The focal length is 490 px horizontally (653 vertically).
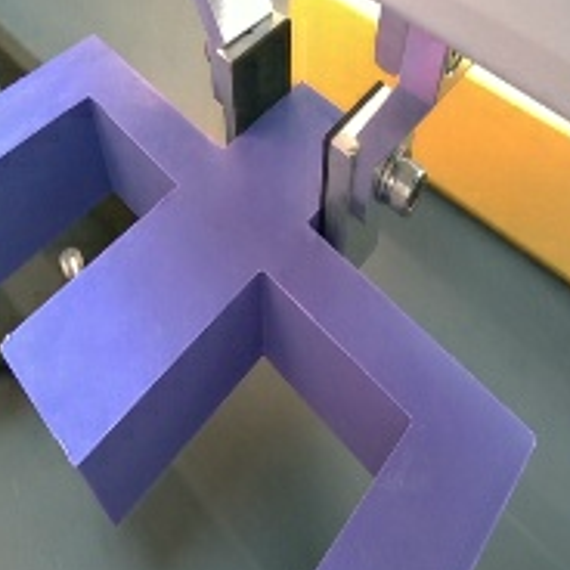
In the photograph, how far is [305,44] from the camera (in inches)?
10.67

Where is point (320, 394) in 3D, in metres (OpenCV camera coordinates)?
(0.010, 0.022, 0.130)

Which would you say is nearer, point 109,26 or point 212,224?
point 212,224

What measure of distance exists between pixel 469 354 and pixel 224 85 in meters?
0.135

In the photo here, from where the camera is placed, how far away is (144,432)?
112mm

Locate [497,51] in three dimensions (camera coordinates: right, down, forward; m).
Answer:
(0.029, -0.024, 0.068)

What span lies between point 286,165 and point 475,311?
0.122 metres

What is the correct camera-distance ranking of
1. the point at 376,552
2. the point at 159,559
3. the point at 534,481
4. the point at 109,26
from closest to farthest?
1. the point at 376,552
2. the point at 159,559
3. the point at 534,481
4. the point at 109,26

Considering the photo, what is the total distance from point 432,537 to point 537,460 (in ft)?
0.386

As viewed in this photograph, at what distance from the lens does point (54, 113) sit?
0.150 metres

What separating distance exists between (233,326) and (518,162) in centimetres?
15.7

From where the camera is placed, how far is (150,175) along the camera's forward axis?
0.147m

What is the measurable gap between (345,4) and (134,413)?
0.195 m

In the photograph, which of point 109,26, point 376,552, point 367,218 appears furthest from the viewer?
point 109,26

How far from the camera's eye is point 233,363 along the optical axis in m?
0.133

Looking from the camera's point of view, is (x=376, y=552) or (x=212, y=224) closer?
(x=376, y=552)

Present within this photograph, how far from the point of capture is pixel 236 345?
130 mm

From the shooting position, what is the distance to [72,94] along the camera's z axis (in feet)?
0.505

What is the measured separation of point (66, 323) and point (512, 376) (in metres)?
0.175

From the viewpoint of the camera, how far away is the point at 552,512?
0.177 meters

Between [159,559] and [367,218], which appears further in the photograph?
[159,559]

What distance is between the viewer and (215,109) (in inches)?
11.16

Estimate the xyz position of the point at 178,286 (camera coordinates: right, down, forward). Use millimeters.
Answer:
(-26, 0, 119)
